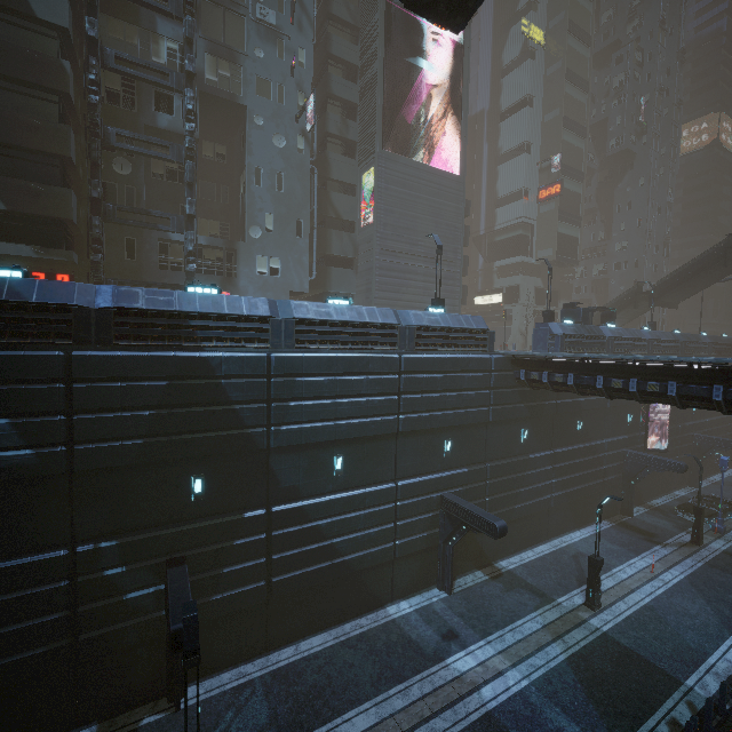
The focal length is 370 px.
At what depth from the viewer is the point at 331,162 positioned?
2939 centimetres

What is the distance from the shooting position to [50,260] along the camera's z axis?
59.4 feet

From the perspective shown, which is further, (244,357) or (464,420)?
(464,420)

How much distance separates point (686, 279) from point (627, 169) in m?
33.7

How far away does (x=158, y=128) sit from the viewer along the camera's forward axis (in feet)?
73.0

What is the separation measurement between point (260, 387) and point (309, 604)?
9545 mm

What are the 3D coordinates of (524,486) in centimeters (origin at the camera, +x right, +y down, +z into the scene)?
(954, 727, 2205)

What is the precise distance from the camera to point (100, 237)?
19391 millimetres

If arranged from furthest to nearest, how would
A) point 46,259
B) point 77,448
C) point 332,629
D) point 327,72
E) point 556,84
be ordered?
point 556,84 > point 327,72 > point 46,259 > point 332,629 > point 77,448

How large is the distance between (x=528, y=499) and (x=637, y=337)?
1648cm

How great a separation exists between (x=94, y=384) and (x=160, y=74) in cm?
2156

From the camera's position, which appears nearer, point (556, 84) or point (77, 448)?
point (77, 448)

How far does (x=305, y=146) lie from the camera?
26766 millimetres

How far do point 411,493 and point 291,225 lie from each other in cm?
2013

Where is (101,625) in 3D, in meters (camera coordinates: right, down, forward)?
(-8.38, 8.20, 11.58)

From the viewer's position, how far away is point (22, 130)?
55.8 ft

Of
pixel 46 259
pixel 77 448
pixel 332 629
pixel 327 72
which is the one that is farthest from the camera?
pixel 327 72

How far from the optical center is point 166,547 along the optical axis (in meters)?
12.4

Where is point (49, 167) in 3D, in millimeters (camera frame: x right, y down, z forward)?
(-15391, -9658, 17812)

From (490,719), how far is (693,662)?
30.4 ft

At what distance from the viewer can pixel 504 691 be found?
1318 centimetres

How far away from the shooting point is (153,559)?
12.3 metres

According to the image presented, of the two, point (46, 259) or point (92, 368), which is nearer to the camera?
point (92, 368)
